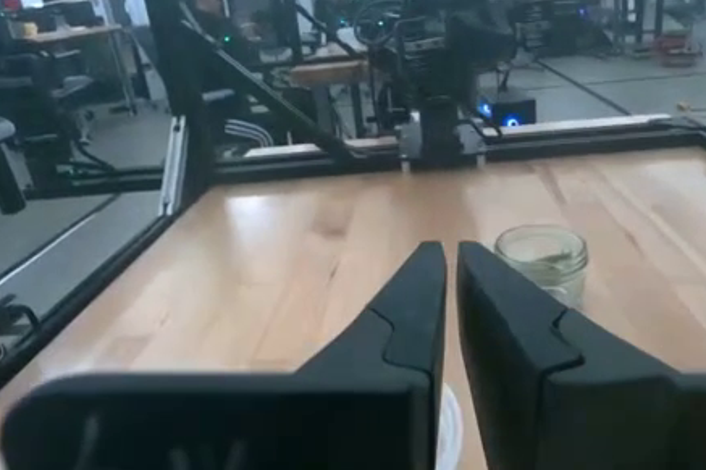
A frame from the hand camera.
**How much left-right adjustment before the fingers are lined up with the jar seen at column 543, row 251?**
0.102 metres right

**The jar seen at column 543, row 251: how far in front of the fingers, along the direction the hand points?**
About 0.281 metres

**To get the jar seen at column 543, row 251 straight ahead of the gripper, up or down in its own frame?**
Down

